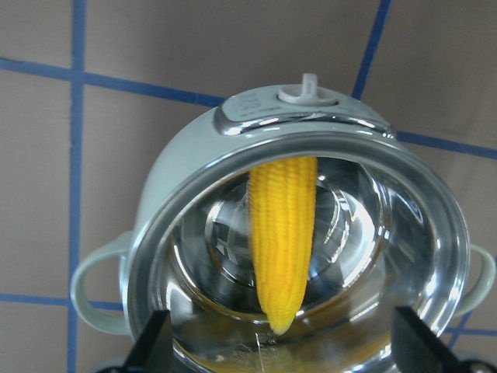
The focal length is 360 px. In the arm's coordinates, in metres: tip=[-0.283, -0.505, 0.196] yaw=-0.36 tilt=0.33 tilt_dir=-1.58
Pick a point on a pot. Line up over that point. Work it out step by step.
Pot: at (390, 241)
Where the gripper would land: (249, 206)
Gap right in the picture ≈ 0.119 m
Gap up in the picture ≈ -0.045 m
Picture right, in the arm's axes = (cos(yaw), sin(yaw)) = (cos(-0.36), sin(-0.36)) = (0.936, -0.352)
Picture up, in the arm's axes = (-sin(yaw), cos(yaw)) = (0.352, 0.936)
Move = gap right * picture right + gap up * picture up = 0.119 * (0.936, -0.352) + (-0.045) * (0.352, 0.936) = (0.096, -0.084) m
Goal = tip + move = (-0.283, -0.505) + (0.096, -0.084) = (-0.187, -0.589) m
Distance to move = sqrt(0.096^2 + (-0.084)^2) = 0.128 m
Lined up to begin with (within 0.02 m)? 0.128 >= 0.02, so no
